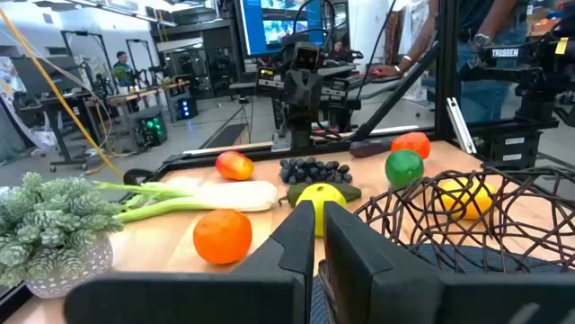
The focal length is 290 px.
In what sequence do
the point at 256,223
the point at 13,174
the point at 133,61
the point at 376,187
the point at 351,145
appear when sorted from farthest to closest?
the point at 133,61 > the point at 13,174 > the point at 351,145 > the point at 376,187 > the point at 256,223

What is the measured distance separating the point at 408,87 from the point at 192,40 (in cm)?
538.4

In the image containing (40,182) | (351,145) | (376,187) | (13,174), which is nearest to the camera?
(40,182)

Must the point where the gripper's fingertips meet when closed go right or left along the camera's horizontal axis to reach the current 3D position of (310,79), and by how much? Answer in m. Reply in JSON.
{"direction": "right", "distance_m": 0.028}

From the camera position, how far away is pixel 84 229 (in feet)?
1.091

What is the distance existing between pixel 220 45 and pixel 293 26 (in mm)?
4144

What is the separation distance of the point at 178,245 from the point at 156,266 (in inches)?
1.93

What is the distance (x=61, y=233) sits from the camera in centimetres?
31.4

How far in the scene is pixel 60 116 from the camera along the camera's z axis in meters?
4.675

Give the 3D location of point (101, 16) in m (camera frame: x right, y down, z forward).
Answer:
(-3.144, -2.479, 4.819)

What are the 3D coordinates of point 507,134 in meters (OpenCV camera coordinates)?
(0.548, -0.077, 0.726)

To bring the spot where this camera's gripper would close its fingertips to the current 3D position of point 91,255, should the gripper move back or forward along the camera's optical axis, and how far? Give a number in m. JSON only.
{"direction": "forward", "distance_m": 0.234}

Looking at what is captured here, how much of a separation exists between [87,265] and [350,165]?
506mm

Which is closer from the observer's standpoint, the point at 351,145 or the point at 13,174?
the point at 351,145

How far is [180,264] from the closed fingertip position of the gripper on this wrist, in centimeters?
34.5

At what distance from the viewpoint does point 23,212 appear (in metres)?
0.316

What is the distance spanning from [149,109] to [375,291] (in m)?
5.995

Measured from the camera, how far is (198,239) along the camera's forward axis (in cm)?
36.1

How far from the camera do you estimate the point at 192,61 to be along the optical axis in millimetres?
5351

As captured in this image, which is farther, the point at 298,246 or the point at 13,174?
the point at 13,174

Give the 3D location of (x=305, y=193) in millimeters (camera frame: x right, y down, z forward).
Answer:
(23, 41, 412)

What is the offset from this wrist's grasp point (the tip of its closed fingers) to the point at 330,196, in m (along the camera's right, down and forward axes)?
(0.045, 0.024, 0.288)

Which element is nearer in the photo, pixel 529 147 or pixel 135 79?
pixel 529 147

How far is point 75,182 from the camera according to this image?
35.5 cm

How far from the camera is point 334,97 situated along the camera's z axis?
61.2 cm

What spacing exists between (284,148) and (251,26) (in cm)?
92.2

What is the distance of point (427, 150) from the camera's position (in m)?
0.600
